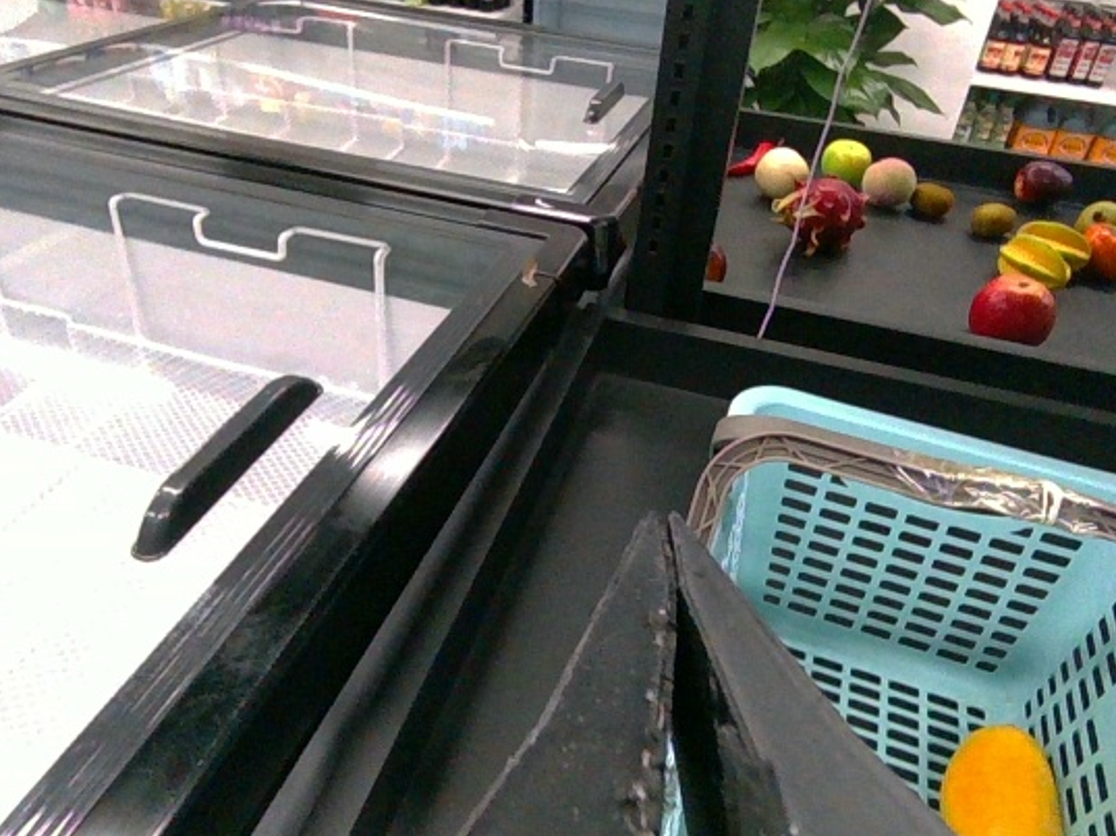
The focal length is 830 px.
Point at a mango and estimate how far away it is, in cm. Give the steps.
Location: (1005, 805)
Opposite edges: (940, 797), (1061, 797)
Apparent size = 1061 − 940 = 121 px
Physical size ≈ 6.8 cm
Depth = focal length × physical size / apparent size = 830 × 6.8 / 121 = 46.6 cm
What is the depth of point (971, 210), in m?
1.39
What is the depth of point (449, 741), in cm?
53.3
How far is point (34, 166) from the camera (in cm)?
91.8
